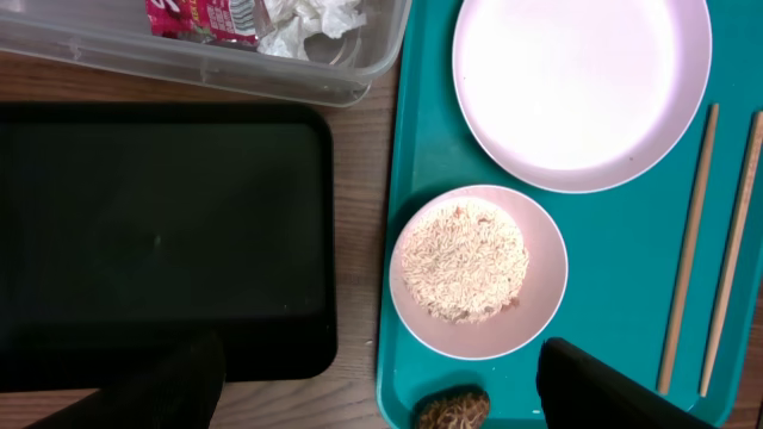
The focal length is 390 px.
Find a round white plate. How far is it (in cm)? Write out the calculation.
Location: (581, 72)
Edge pixels: (458, 96), (701, 96)
Size in pixels = 701 - 458 = 243 px
Actual size: about 17.7 cm
Distance from the camera = focal length * actual size / size in pixels = 390 * 17.7 / 243 = 28.4 cm
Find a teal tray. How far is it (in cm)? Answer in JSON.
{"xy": [621, 224], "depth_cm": 30.7}
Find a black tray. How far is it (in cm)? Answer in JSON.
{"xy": [168, 200], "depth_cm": 27.7}
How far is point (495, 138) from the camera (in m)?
0.283
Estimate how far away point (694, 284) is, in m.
0.320
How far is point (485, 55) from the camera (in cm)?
27.5
